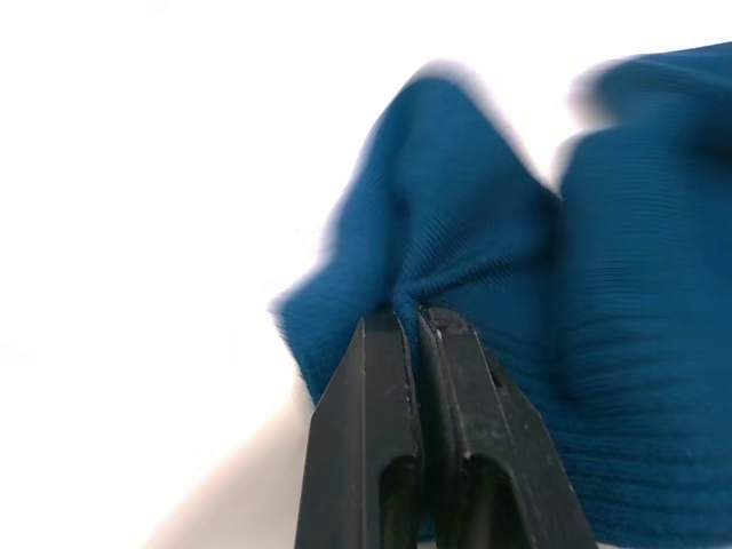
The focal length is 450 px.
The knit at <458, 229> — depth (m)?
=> Around 0.103 metres.
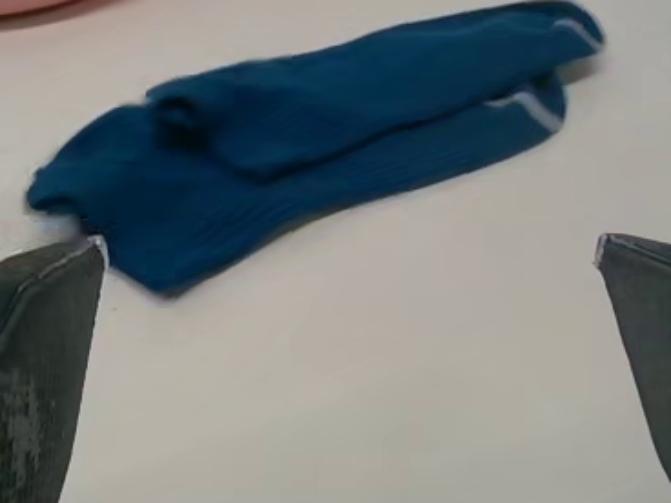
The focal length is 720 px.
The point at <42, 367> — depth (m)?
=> Around 0.075 metres.
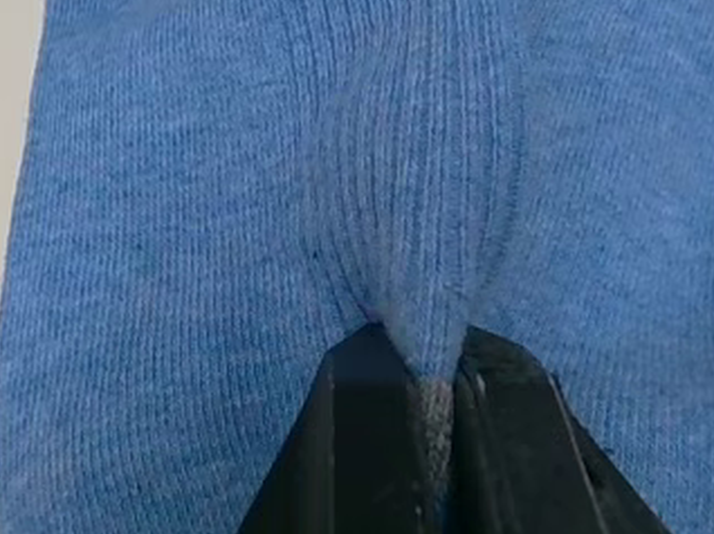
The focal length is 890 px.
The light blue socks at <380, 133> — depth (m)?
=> Around 0.102 metres.
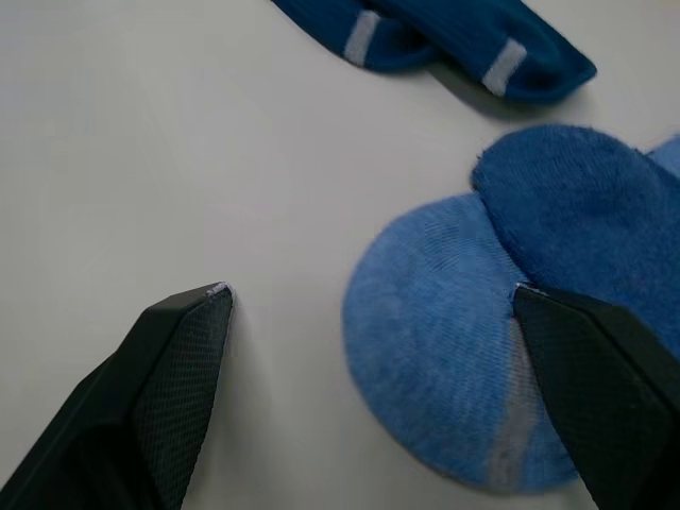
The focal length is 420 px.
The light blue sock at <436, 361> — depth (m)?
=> Around 0.094 metres.
